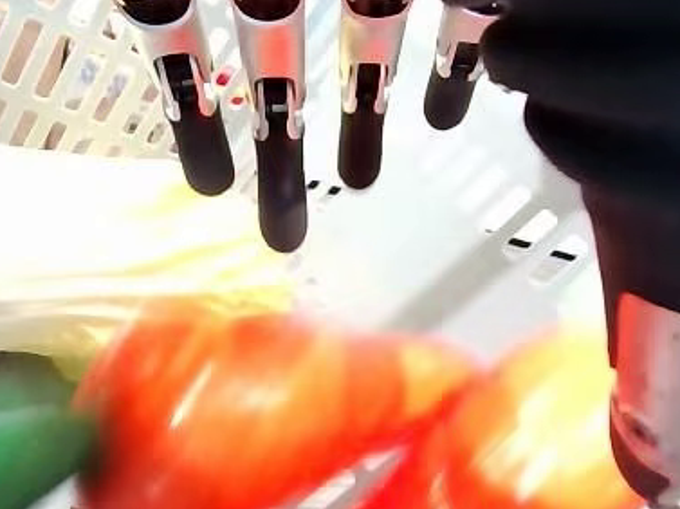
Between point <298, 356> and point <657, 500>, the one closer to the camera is point <657, 500>.
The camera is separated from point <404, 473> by 0.131m.
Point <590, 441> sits 0.124m from the camera.
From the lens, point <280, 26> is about 0.120m away.
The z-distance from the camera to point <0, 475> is 0.132m.
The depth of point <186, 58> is 0.128m.
